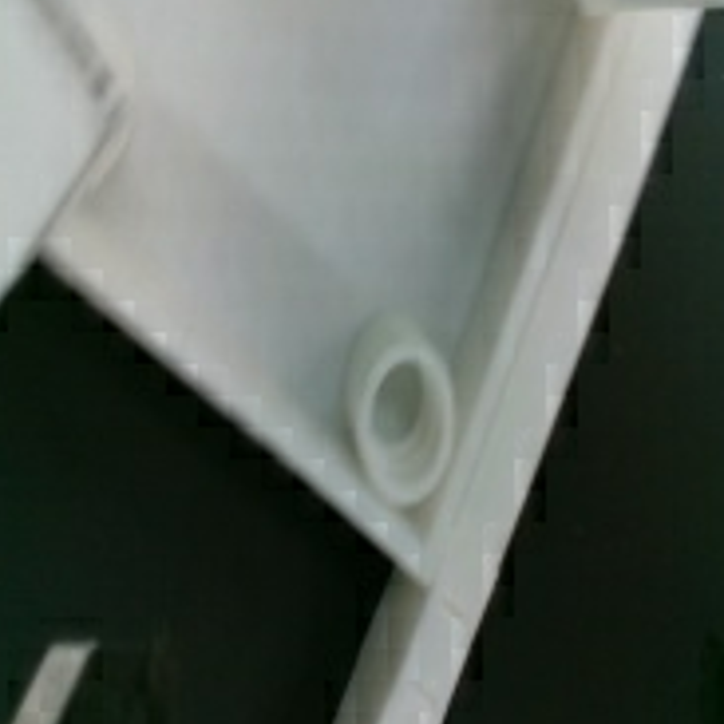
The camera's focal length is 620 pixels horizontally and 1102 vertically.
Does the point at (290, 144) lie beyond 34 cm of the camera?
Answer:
no
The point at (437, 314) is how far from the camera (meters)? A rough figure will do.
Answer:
0.23 m
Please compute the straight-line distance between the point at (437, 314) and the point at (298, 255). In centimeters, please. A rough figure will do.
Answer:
5 cm
